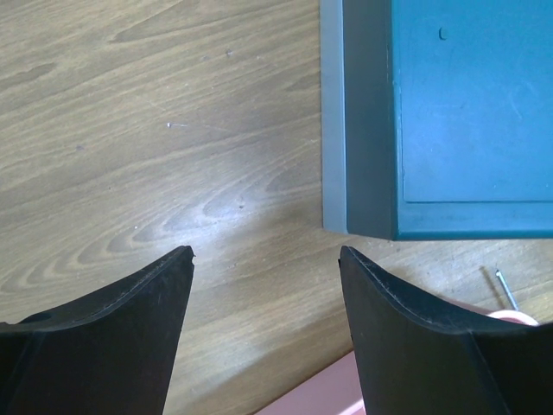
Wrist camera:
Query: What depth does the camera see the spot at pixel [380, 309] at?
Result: Approximately 9.5 centimetres.
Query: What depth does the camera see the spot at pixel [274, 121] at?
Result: Approximately 29.5 centimetres.
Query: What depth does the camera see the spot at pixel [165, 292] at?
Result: Approximately 11.5 centimetres.
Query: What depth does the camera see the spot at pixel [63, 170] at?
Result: Approximately 28.6 centimetres.
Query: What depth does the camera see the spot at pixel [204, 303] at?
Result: Approximately 28.8 centimetres.
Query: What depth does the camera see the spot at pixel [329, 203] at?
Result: Approximately 27.1 centimetres.
